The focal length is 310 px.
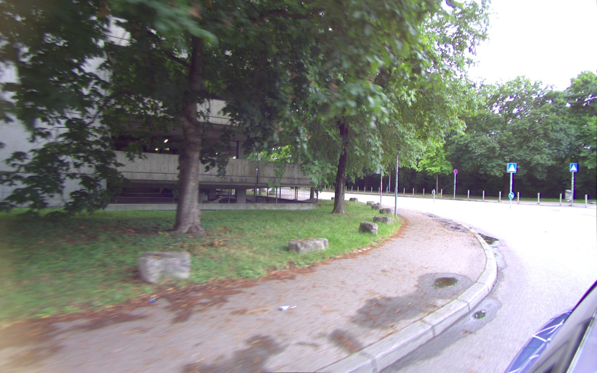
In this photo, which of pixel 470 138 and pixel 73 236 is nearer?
pixel 73 236

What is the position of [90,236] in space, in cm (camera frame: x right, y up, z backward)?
(-419, -105, -636)

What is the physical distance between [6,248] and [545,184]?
51.6 m

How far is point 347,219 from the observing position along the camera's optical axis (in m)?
10.7

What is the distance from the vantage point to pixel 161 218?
9154 millimetres

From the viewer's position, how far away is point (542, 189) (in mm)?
36259

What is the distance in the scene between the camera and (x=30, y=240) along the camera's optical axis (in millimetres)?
5777

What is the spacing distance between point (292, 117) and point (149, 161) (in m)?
9.51

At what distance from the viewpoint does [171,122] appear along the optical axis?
1483 centimetres

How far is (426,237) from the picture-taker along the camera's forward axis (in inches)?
326

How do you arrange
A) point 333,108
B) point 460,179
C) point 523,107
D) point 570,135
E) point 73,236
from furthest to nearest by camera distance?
1. point 460,179
2. point 523,107
3. point 570,135
4. point 73,236
5. point 333,108

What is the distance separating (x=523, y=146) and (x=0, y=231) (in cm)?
4056

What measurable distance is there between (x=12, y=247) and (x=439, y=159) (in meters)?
35.6

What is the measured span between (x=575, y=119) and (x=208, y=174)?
35.8 metres

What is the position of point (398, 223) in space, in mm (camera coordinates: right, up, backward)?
(3458, -1286, -10280)

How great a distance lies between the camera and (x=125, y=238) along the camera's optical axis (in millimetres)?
6155

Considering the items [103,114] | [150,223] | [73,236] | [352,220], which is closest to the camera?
[73,236]

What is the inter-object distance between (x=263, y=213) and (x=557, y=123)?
1247 inches

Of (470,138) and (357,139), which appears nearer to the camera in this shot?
(357,139)

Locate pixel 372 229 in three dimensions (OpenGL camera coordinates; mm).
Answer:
(2021, -1152, -7937)

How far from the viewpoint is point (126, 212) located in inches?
443

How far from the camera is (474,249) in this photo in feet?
105

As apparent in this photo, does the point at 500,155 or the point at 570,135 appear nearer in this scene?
the point at 570,135
